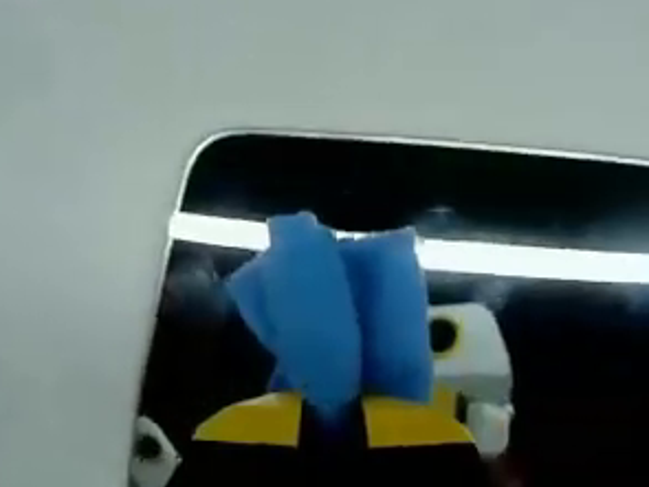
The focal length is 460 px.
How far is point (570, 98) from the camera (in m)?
0.138
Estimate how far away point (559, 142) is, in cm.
13.5
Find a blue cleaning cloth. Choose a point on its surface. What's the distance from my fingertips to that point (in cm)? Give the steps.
Where the fingertips would meet: pixel (347, 376), depth ≈ 12.8 cm
Blue cleaning cloth: pixel (331, 302), depth ≈ 10.8 cm
Ahead = object depth - fingertip depth = 10.8 - 12.8 = -2.0 cm
Right of the fingertips ≈ -0.6 cm
Down from the fingertips ≈ -2.8 cm
Total distance = √(ahead² + right² + down²) = √((-2.0)² + (-0.6)² + (-2.8)²) = 3.5 cm
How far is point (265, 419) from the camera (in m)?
0.090
